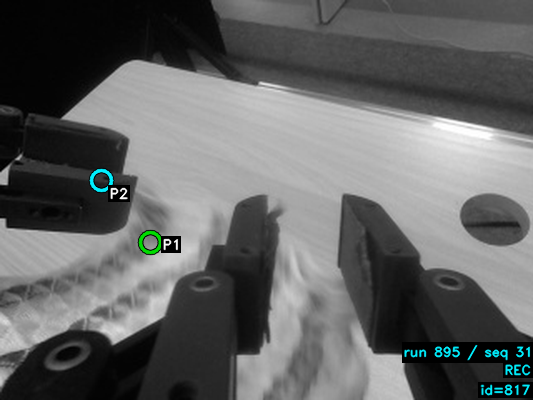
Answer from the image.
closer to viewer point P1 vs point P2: Point P2
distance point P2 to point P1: 10.0 in
